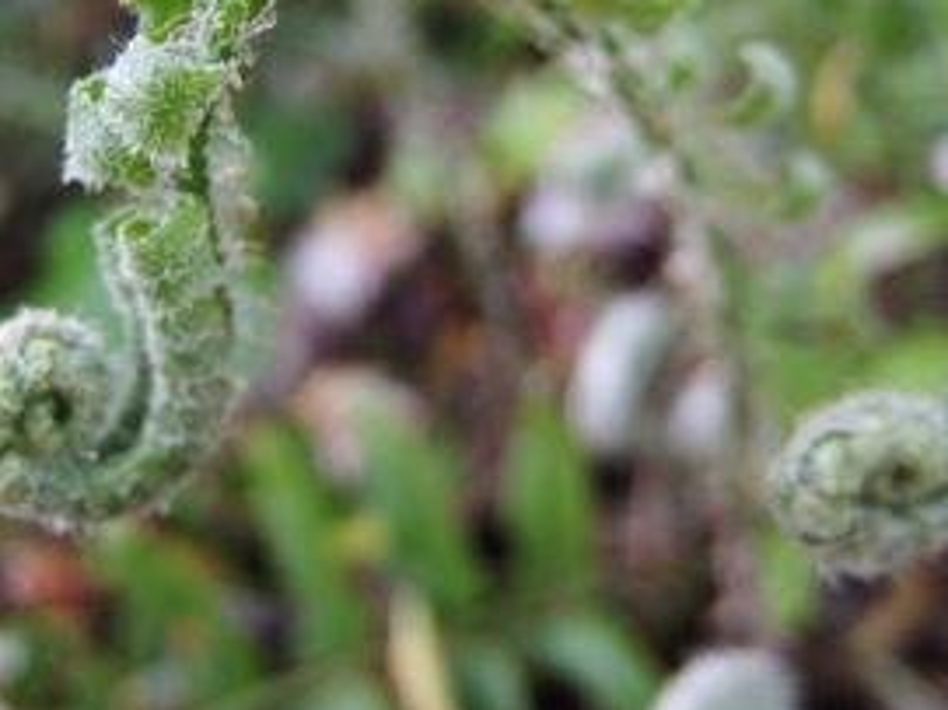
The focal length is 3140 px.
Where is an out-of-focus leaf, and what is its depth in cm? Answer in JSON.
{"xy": [302, 543], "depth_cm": 32.2}
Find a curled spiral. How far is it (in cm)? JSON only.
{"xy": [187, 141], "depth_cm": 20.2}
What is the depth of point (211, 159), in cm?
20.8
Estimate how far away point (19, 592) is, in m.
0.35
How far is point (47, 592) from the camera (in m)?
0.35
